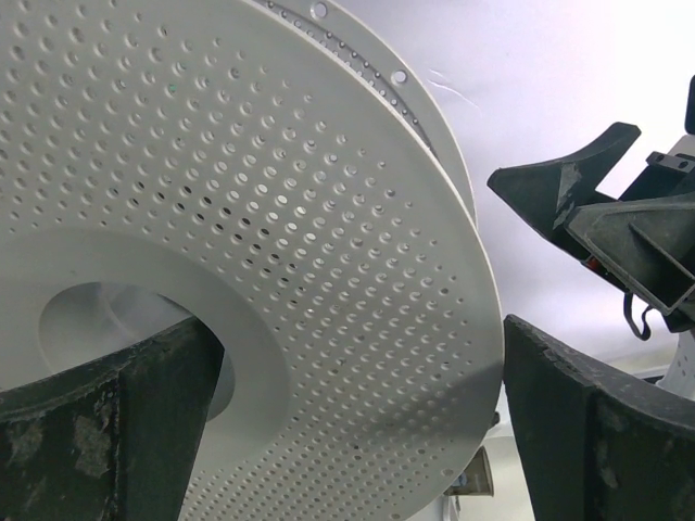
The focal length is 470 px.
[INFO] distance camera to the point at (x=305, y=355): 12.4 cm
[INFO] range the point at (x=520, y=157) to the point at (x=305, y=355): 62.6 cm
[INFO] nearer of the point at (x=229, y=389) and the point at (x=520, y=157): the point at (x=229, y=389)
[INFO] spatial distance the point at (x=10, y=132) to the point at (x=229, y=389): 8.1 cm
